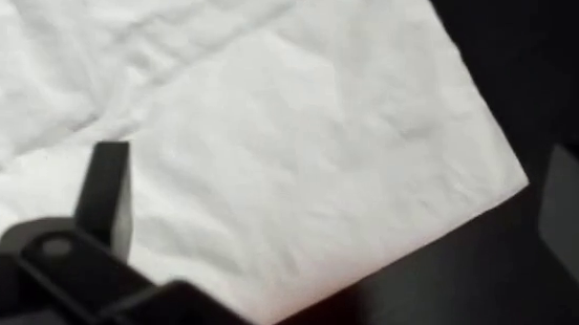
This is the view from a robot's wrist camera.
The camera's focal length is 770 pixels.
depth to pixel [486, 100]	351 mm
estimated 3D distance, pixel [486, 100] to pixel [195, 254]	151 mm
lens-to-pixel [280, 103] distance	347 mm
